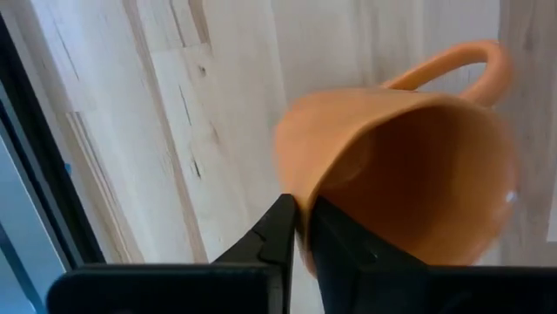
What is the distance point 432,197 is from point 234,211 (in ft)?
0.490

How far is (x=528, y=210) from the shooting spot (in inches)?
8.35

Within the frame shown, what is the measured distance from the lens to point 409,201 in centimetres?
14.0

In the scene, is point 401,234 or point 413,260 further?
point 401,234

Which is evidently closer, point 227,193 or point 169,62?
point 169,62

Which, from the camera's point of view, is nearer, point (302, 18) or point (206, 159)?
point (302, 18)

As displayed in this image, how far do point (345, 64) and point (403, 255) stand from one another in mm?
152

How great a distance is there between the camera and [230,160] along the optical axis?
21.7cm

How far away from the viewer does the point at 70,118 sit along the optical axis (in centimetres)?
21.4

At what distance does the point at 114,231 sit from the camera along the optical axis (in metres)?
0.245

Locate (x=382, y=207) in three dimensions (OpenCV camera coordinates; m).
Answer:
(0.053, 0.025, 0.146)

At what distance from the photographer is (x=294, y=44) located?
0.612 feet

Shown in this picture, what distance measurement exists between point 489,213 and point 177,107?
0.195 meters

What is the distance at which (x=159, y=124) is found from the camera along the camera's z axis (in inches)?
8.32

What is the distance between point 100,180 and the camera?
23.0 cm

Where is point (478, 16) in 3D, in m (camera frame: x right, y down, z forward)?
(0.123, -0.089, 0.173)

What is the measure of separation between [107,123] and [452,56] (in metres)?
0.239
